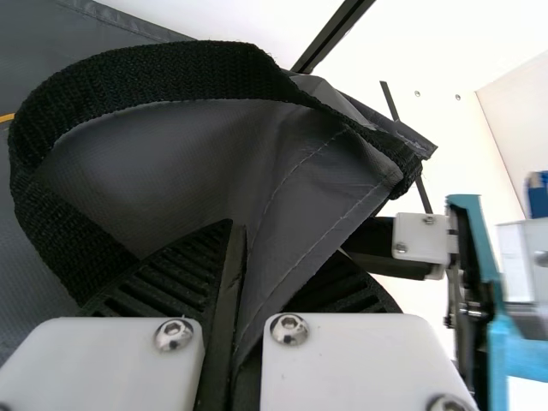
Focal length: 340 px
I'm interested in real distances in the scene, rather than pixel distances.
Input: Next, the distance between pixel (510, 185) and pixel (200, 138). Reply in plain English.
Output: Approximately 28.6 inches.
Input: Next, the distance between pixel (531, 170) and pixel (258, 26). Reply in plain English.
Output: Approximately 24.8 inches.
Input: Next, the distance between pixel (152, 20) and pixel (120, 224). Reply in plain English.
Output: Approximately 9.7 inches.
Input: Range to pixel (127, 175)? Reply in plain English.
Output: Its depth is about 8.5 inches.
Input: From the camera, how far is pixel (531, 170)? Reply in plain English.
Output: Roughly 26.5 inches.
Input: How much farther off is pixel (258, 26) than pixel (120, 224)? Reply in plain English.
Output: Something like 7.4 inches.
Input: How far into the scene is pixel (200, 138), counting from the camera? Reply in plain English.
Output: It's about 9.2 inches away.
